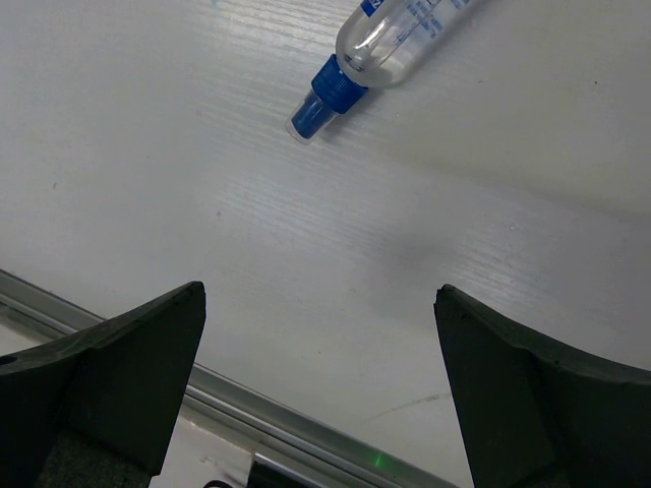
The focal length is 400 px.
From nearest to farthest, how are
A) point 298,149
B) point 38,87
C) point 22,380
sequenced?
1. point 22,380
2. point 298,149
3. point 38,87

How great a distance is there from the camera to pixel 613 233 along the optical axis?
0.184 m

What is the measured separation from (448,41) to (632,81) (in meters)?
0.077

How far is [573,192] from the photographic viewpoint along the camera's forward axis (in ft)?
0.602

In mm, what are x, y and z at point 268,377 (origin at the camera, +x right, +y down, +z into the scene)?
(-50, 102, 298)

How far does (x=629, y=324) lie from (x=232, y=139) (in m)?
0.233

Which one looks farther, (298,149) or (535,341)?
(298,149)

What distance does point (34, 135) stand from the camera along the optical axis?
0.289m

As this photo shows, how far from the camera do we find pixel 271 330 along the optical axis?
0.279 m

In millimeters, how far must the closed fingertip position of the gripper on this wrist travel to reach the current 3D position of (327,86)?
93

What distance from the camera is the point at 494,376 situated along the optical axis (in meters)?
0.093

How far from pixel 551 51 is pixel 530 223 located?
77 mm

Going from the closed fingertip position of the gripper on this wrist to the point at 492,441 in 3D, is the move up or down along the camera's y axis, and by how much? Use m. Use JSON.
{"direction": "down", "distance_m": 0.029}

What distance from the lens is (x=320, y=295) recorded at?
0.831 feet

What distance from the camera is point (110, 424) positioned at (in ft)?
0.289

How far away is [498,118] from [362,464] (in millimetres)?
258

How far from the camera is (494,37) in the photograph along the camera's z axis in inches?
6.77

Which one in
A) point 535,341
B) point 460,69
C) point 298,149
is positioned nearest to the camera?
point 535,341

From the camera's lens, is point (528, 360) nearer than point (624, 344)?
Yes

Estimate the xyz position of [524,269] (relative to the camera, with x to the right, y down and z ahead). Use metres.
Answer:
(0.097, 0.015, 0.204)

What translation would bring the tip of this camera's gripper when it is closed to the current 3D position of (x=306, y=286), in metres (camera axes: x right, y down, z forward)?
(-0.012, 0.009, 0.106)

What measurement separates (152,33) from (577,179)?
23.9 cm

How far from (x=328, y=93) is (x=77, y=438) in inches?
6.09

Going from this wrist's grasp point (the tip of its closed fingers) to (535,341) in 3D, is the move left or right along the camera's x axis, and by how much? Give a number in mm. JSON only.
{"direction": "right", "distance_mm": 51}

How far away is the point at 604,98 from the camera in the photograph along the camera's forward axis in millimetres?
167

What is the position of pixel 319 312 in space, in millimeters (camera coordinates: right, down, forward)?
(-10, 46, 259)
